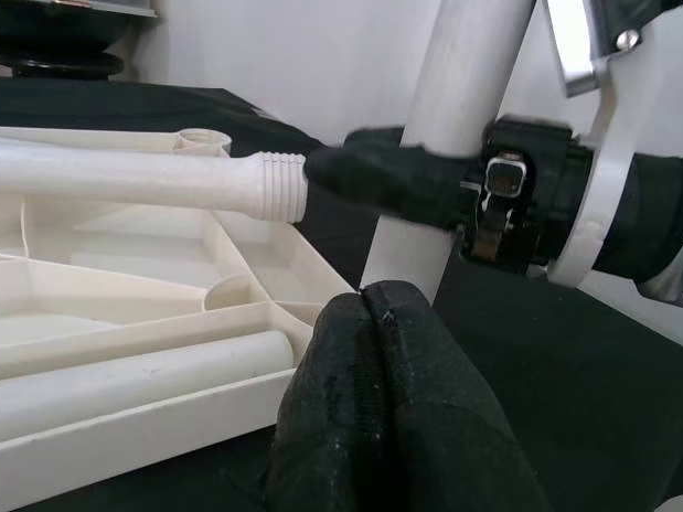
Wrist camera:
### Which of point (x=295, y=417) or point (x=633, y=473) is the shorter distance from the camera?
Point (x=295, y=417).

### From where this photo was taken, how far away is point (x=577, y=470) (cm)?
Roughly 23.3 centimetres.

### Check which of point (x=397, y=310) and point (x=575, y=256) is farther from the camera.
Point (x=575, y=256).

